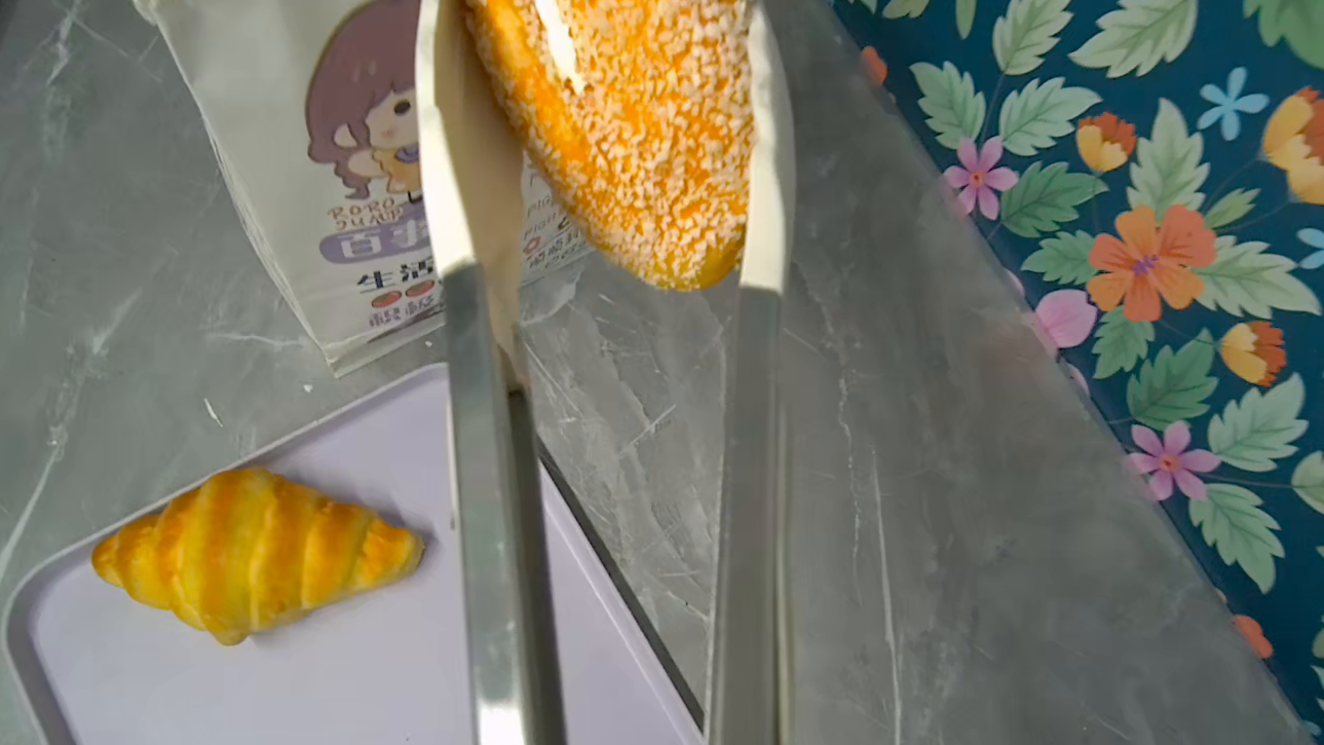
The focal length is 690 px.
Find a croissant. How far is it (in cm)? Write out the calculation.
Position in the image: (254, 556)
Endpoints: (226, 472), (286, 625)
Span in pixels = sqrt((286 - 226)**2 + (625 - 472)**2) = 164 px
Real span ~ 7.8 cm
Depth = focal length * real span / span in pixels = 690 * 7.8 / 164 = 32.8 cm
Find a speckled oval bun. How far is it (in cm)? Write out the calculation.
Position in the image: (613, 68)
Endpoints: (495, 83), (749, 83)
Span in pixels = 749 - 495 = 254 px
Real span ~ 4.3 cm
Depth = focal length * real span / span in pixels = 690 * 4.3 / 254 = 11.7 cm
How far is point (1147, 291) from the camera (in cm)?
47.6
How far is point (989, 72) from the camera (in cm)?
51.0
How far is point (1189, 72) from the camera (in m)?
0.410
